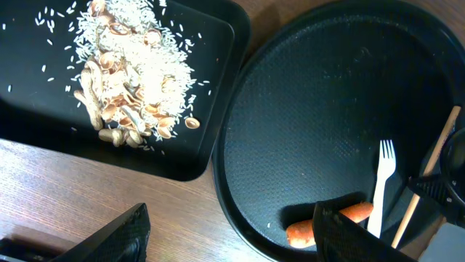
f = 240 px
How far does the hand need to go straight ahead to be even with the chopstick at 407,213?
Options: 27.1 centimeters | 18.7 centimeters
18.7 centimeters
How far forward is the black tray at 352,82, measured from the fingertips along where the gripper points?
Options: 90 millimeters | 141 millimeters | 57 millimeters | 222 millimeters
222 millimeters
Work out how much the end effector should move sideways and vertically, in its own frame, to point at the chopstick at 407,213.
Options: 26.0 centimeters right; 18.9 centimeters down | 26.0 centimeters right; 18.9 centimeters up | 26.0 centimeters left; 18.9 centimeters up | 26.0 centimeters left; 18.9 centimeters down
26.0 centimeters right; 18.9 centimeters down
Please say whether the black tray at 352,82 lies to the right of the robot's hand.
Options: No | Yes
Yes
